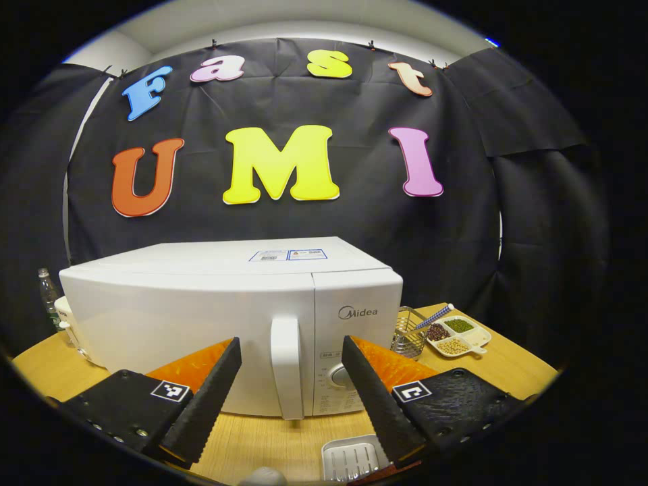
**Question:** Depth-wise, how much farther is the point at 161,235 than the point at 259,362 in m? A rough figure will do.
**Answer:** 0.37 m

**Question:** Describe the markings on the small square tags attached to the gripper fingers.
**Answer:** The tags have black and white blocky patterns.

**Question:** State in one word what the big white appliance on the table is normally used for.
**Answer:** Heating

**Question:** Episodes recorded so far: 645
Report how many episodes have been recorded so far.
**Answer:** So far, 645 episodes have been recorded.

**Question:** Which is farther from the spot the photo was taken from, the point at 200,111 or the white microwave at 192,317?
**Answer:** the point at 200,111

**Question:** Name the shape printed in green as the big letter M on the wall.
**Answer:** The letter M is yellow, not green.

